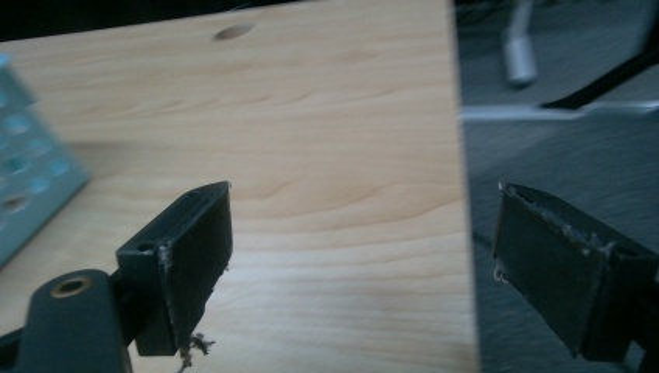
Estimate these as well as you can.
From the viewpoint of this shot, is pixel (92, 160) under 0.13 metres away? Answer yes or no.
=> no
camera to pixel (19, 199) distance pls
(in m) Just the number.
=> 0.185
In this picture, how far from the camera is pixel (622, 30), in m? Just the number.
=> 1.402
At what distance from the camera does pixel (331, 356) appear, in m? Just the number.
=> 0.118
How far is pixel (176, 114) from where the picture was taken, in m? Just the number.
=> 0.271
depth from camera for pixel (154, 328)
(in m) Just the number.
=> 0.067
